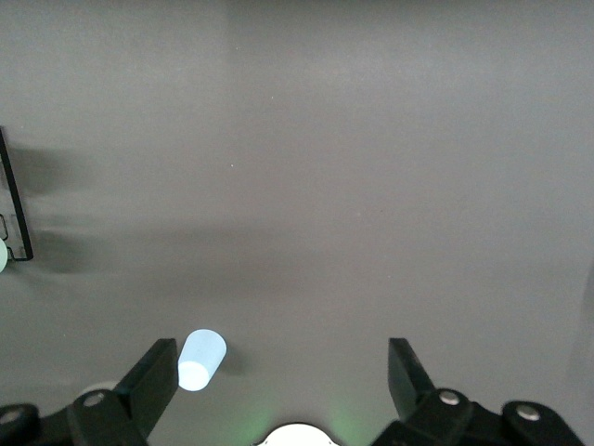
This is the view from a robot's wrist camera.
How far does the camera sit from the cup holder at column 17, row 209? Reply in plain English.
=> I'd say 59.5 centimeters.
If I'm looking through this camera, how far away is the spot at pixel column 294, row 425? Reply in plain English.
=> 70.4 centimeters or so.
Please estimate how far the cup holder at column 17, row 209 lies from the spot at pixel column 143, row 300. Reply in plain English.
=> Estimated: 25.5 centimeters.
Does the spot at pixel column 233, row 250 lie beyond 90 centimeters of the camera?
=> no
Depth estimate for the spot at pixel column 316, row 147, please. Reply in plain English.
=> Roughly 55.7 centimeters from the viewpoint.
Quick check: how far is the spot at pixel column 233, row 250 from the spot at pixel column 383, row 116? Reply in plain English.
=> 32.3 centimeters
